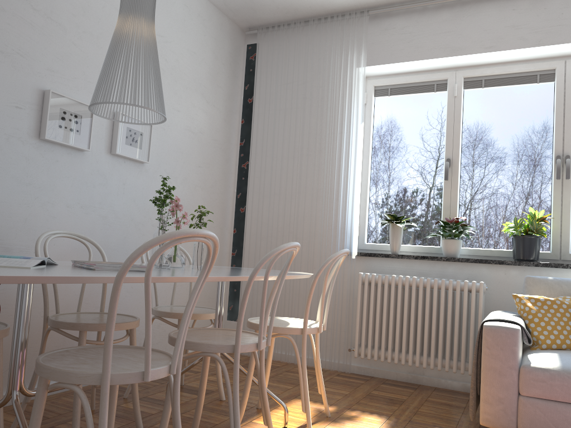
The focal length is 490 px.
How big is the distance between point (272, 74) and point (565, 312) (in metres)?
2.89

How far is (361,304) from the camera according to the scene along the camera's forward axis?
3677mm

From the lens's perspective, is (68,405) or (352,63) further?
(352,63)

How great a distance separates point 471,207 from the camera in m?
3.81

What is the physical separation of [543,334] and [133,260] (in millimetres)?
2297

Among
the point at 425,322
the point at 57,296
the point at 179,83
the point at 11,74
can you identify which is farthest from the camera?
the point at 179,83

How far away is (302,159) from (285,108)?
48 cm

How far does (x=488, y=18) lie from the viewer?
3637 mm

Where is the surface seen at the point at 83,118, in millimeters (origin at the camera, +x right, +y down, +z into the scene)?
(-1182, -611, 2898)

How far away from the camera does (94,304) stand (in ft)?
10.1

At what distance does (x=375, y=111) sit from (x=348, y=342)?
1937 mm

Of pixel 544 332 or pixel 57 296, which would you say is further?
pixel 544 332

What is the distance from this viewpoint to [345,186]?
3932mm

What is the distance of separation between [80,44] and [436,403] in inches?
122

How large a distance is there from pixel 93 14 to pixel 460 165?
9.18ft

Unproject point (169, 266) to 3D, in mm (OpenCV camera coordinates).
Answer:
(-500, 189, 2127)

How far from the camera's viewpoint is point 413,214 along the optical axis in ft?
13.1

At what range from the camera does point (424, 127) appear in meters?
4.03

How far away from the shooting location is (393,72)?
411cm

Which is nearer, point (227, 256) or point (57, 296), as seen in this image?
point (57, 296)

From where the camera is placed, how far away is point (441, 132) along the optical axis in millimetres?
3964

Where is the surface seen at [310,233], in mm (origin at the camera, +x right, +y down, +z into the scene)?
(201, 86, 4010)

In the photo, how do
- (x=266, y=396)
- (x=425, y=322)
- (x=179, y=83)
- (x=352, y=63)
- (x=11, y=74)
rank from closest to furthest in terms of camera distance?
(x=266, y=396) → (x=11, y=74) → (x=425, y=322) → (x=179, y=83) → (x=352, y=63)
